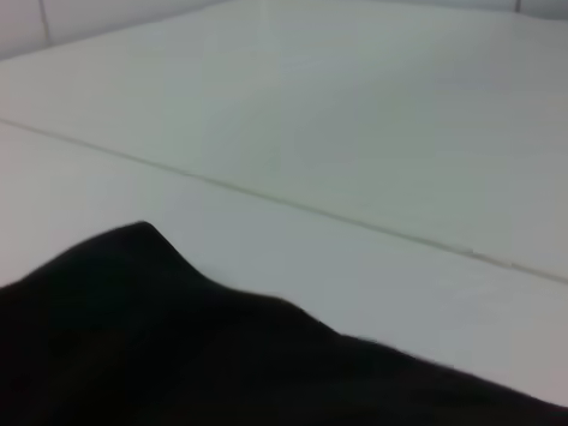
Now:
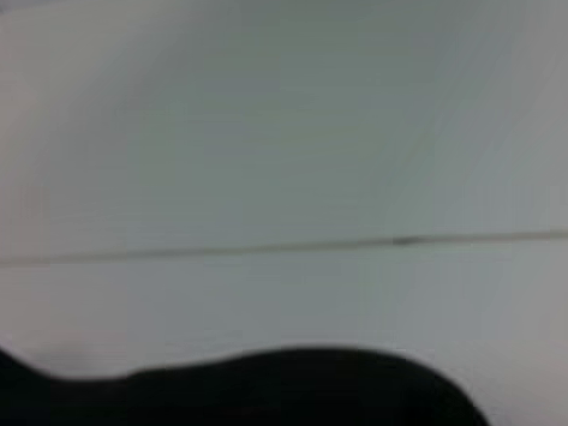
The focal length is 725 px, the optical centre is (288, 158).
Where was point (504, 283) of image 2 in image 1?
out of view
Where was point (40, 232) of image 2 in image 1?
[297, 186]
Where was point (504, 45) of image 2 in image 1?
out of view
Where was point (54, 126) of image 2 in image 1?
[314, 102]
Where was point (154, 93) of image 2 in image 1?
[416, 103]
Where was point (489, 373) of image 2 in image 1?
out of view
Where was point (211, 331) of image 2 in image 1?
[473, 334]
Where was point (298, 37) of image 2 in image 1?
out of view
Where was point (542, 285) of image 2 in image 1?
out of view
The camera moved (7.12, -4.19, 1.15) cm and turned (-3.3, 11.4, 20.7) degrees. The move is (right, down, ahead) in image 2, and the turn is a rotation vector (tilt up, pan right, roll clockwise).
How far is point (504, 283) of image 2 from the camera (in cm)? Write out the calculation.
Same point in image 1: out of view, so can't triangulate
Depth ~ 30.3 cm
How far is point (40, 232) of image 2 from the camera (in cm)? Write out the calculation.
Same point in image 1: (297, 186)
Lens distortion: small
Corrected for the turn = (297, 186) rotated by (3.3, -11.4, -20.7) degrees = (156, 166)
Shift in x = 156 - 40 = 116 px
Pixels from centre = 156 - 288 = -132 px
Depth = (focal length * move right - pixels from centre * move ahead) / shift = (725 * 7.12 - (-132) * 1.15) / 116 = (5162 - (-151.8)) / 116 = 5313.8 / 116 = 45.8 cm
